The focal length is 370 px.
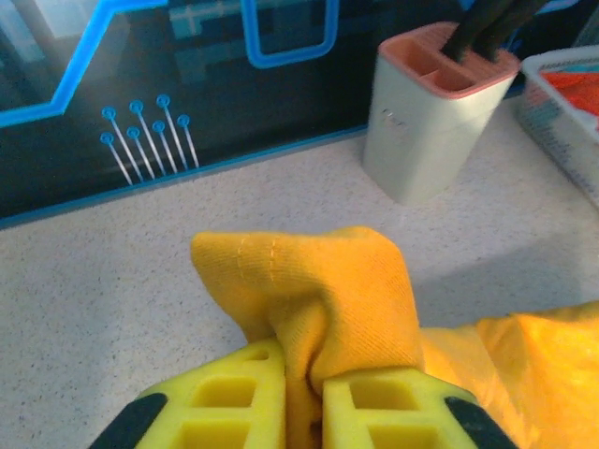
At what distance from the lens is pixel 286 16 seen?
47.8cm

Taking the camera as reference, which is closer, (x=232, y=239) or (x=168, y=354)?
(x=232, y=239)

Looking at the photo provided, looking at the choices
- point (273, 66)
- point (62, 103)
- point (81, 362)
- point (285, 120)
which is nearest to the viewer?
point (81, 362)

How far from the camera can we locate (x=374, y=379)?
0.228 feet

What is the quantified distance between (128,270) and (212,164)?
0.738 feet

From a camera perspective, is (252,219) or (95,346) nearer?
(95,346)

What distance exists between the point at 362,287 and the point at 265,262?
20 mm

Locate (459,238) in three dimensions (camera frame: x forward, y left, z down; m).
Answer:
(0.520, -0.229, 0.021)

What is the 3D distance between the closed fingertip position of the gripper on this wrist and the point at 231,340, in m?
0.368

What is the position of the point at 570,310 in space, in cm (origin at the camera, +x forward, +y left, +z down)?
(34.7, -26.1, 8.3)

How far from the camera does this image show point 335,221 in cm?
53.8

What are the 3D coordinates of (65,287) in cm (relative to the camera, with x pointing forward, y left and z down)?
(47.6, 30.9, 8.4)

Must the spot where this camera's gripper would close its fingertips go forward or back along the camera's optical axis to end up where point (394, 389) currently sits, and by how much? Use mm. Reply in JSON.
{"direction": "back", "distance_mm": 24}

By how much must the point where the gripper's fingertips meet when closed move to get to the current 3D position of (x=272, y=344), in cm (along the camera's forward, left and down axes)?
(-0.9, 0.7, -0.6)

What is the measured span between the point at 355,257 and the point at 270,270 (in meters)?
0.017

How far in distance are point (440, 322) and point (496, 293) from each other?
0.298 ft

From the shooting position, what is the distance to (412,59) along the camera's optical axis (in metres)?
0.451

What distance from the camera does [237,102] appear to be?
0.549 meters

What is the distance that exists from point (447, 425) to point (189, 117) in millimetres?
551

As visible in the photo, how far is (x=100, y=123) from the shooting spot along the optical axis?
496 millimetres

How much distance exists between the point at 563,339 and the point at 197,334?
0.381 metres

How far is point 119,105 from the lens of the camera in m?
0.487

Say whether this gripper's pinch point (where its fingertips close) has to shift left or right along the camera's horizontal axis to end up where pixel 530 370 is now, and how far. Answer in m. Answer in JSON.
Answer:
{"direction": "right", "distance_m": 0.203}

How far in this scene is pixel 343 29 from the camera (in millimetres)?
520

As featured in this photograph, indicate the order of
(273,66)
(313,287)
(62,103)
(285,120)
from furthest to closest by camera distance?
(285,120) > (273,66) > (62,103) > (313,287)

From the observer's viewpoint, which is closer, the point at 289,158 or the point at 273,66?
the point at 273,66

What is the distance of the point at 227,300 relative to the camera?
86mm
